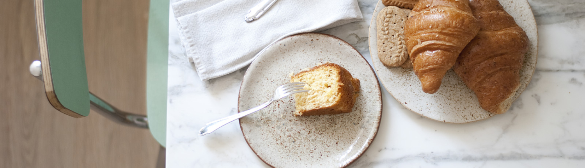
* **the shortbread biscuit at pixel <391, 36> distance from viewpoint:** 57.9 cm.
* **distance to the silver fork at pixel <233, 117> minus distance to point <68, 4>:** 7.7 cm.
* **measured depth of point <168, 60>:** 64.4 cm.
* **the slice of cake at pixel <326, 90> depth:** 56.4 cm.
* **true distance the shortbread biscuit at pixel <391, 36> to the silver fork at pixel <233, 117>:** 24.9 cm.
